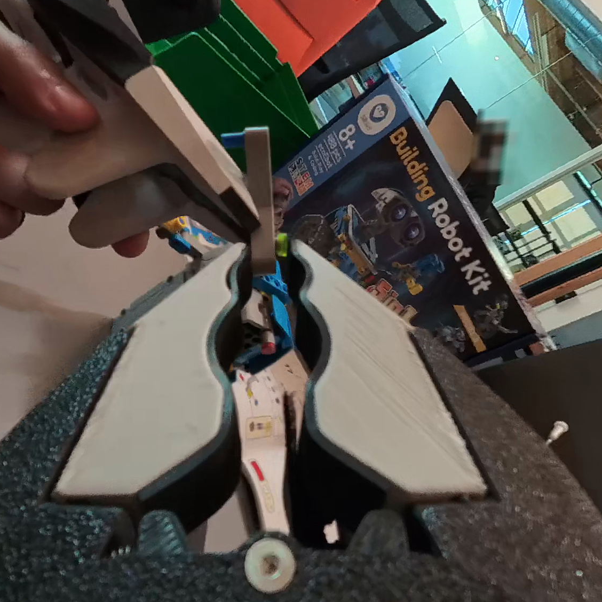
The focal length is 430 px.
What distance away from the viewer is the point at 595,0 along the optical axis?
3.710 metres

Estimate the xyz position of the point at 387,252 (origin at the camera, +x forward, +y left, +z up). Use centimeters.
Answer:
(46.6, -9.0, 5.4)

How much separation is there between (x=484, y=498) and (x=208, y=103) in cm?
49.9

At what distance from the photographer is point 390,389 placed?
0.268ft

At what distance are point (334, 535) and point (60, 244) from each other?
292mm

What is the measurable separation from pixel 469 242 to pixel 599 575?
15.45 inches

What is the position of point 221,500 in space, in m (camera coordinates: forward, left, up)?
(0.076, 0.015, -0.035)

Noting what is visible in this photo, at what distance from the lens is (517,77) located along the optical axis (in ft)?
13.637

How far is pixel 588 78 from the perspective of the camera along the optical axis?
4.088 m

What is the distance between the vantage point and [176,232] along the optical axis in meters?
0.241

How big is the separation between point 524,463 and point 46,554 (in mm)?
70

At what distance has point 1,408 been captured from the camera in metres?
0.208

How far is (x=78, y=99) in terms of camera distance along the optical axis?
0.141 m

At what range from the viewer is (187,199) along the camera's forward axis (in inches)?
6.58

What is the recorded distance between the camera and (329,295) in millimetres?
107

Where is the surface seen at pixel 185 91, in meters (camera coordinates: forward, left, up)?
(0.452, 0.127, 0.228)
